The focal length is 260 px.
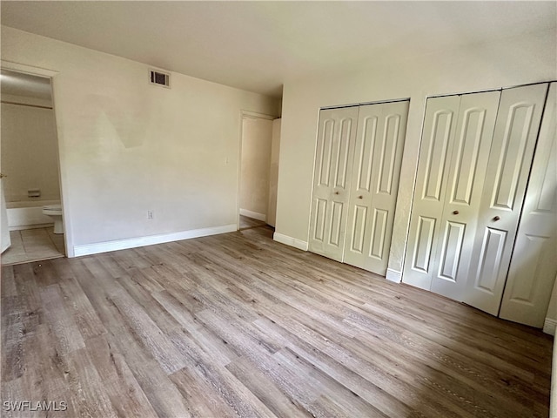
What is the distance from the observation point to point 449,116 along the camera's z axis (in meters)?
2.53

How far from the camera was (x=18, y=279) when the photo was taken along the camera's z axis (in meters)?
2.57

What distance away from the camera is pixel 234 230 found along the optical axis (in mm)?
4777

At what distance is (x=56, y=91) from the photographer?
2.87 m

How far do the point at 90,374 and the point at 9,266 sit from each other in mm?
2308

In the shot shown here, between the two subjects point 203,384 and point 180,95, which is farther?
point 180,95

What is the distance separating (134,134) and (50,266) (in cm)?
184

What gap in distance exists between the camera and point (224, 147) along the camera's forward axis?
4.36m

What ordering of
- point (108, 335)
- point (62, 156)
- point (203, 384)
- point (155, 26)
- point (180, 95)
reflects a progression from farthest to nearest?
point (180, 95), point (62, 156), point (155, 26), point (108, 335), point (203, 384)

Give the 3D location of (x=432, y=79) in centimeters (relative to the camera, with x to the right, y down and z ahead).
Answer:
(153, -128, 258)

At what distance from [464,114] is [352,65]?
51.9 inches

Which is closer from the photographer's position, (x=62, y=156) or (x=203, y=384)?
(x=203, y=384)

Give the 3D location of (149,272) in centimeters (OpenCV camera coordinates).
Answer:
(-144, 70, 291)

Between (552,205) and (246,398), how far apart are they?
264 cm

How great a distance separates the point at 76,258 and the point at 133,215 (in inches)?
32.1

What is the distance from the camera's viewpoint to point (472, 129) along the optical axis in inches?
95.2

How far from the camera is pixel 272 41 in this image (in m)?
2.52

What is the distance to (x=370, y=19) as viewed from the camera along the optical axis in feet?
6.79

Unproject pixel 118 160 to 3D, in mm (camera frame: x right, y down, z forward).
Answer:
(-2077, -628, 3391)

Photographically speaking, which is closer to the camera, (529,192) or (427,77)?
(529,192)

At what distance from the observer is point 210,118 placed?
13.5ft

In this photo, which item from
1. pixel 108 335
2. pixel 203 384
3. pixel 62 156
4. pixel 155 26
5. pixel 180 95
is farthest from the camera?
pixel 180 95

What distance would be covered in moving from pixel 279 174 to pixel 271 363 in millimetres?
2919
